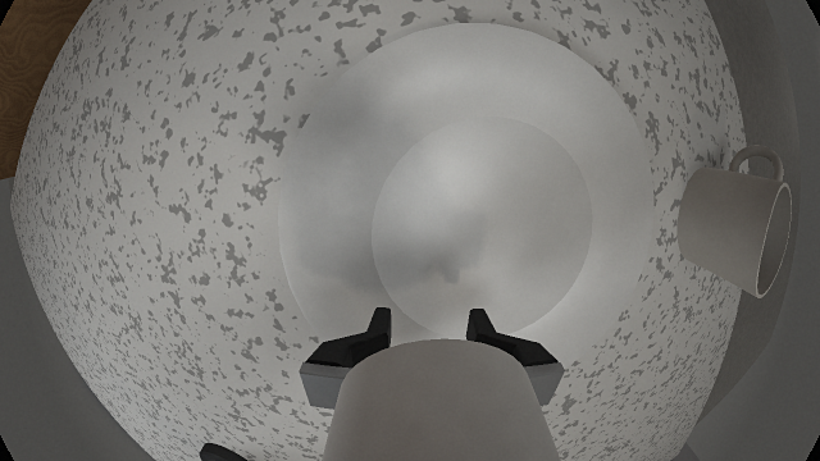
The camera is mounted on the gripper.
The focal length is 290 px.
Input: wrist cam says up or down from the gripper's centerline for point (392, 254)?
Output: up
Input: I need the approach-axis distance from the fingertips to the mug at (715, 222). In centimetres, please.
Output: 0.7 cm
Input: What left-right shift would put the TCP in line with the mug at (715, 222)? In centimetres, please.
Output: 21.7 cm right
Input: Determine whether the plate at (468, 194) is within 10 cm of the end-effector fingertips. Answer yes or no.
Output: yes
